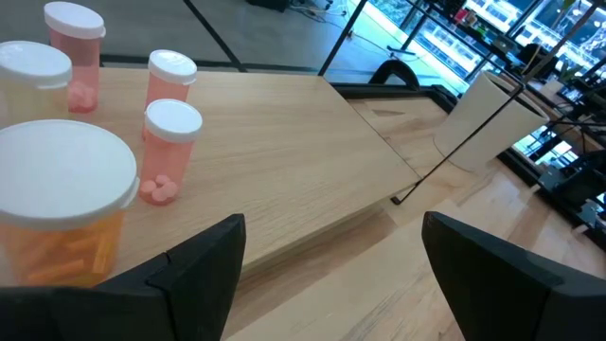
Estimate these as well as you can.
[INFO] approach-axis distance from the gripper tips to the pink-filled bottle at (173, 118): 52 mm
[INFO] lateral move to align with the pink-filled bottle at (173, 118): 75 mm left
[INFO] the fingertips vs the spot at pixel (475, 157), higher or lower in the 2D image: lower
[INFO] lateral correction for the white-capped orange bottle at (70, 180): left
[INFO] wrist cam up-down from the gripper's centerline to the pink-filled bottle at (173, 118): 29 mm up
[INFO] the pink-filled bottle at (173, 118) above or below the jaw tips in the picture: above
